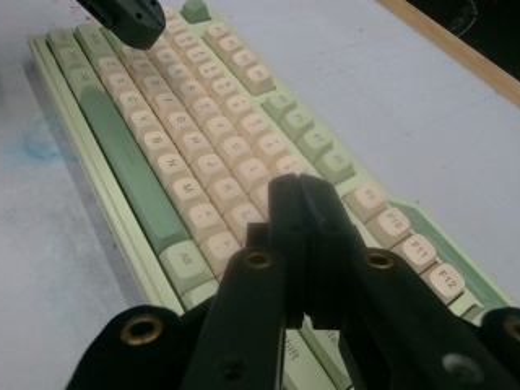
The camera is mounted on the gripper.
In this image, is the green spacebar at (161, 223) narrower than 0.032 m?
Yes.
